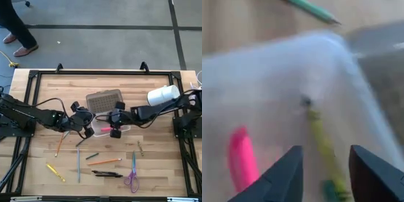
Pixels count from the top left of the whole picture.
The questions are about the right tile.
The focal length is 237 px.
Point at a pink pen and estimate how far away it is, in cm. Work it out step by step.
Position in the image: (240, 167)
Endpoints: (228, 162), (255, 156)
Size in the image = sqrt((255 - 228)^2 + (162 - 156)^2) = 28 px
True size ≈ 1.9 cm
Depth = focal length * true size / size in the image = 237 * 1.9 / 28 = 16.1 cm
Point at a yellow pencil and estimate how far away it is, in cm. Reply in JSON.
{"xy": [322, 151], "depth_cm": 18.2}
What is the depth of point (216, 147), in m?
0.173
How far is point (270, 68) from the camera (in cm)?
20.5
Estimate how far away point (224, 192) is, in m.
0.162
